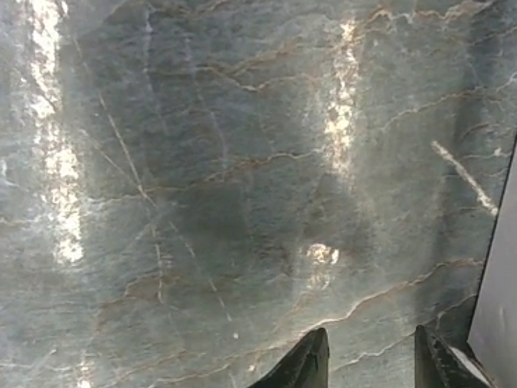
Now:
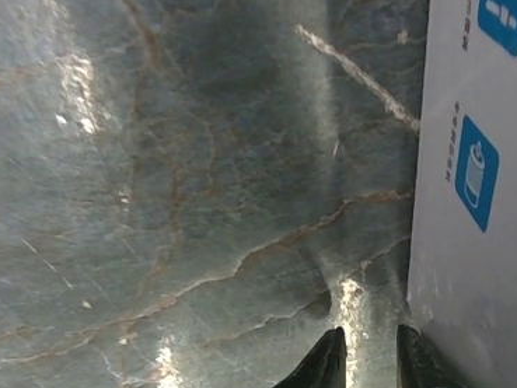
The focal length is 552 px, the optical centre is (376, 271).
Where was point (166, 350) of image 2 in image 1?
hidden
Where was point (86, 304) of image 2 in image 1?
[235, 335]
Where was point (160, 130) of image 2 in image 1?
[328, 206]
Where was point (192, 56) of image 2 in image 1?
[363, 157]
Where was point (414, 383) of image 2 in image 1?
on the gripper
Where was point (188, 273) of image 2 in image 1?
[315, 314]
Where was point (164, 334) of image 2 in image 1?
hidden
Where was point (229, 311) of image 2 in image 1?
[335, 347]
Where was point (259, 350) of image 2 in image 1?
[349, 383]
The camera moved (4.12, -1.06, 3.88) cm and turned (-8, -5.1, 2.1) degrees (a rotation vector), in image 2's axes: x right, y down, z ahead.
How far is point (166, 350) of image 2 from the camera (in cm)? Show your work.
Match in image 1: hidden, so can't triangulate
Estimated depth ≈ 14.4 cm
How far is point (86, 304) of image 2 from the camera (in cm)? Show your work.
Match in image 1: (235, 335)
Lens distortion: small
Without the rotation = (235, 335) rotated by (8, 5.1, -2.1) degrees = (288, 261)
Disparity in x = 288 − 86 = 202 px
Pixels from centre = 288 − 376 = -88 px
Depth = (focal length × move right − pixels from centre × move ahead) ÷ disparity = (552 × 4.12 − (-88) × 3.88) ÷ 202 = (2274.24 − (-341.44)) ÷ 202 = 2615.68 ÷ 202 = 12.9 cm
